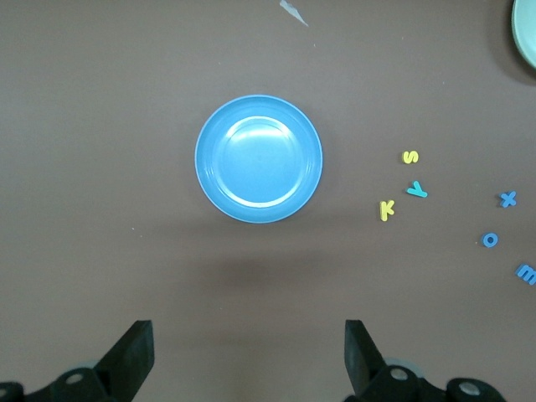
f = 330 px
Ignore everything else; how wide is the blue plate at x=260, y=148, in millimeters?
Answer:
roughly 196 millimeters
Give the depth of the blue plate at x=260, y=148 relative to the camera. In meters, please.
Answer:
roughly 0.517 meters
